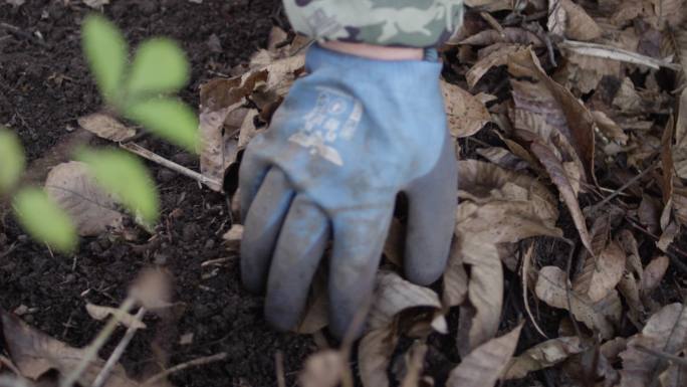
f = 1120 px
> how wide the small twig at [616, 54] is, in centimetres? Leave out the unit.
1.0
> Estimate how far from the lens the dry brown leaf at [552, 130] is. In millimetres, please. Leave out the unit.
832
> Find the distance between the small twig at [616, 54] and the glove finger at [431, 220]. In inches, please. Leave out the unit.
11.1
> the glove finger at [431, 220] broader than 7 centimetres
No
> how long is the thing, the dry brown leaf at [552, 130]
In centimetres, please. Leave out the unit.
15.6
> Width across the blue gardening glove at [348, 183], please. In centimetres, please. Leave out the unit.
13.1
